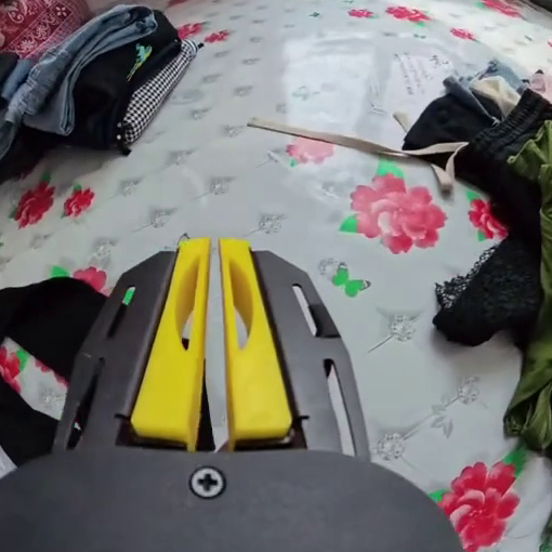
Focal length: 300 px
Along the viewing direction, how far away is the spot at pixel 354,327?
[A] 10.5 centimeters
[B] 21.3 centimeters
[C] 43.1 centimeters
[C]

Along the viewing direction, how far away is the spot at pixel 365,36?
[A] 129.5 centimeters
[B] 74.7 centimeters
[B]

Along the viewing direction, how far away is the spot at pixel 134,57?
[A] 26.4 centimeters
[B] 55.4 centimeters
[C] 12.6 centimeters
[B]

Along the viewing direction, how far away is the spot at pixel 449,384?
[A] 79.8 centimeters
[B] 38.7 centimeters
[B]

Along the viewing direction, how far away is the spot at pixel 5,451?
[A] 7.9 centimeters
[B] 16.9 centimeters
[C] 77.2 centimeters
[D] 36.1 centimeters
[D]

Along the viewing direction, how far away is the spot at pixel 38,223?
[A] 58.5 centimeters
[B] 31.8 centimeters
[A]

